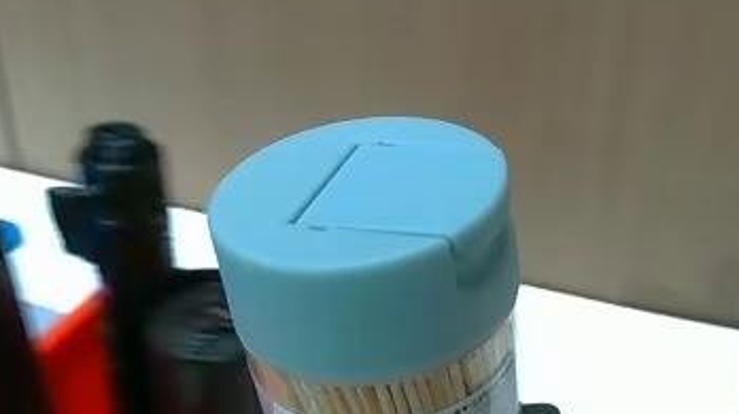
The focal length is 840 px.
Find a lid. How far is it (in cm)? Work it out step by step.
Pixel: (362, 232)
Edges: (219, 267), (512, 234)
Size in pixels = sqrt((512 - 219)^2 + (267 - 234)^2) = 295 px
Real size: about 4.1 cm
Distance from the camera = focal length * real size / size in pixels = 840 * 4.1 / 295 = 11.7 cm
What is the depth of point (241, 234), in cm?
11.5
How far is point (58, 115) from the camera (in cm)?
64.6
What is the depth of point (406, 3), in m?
0.499
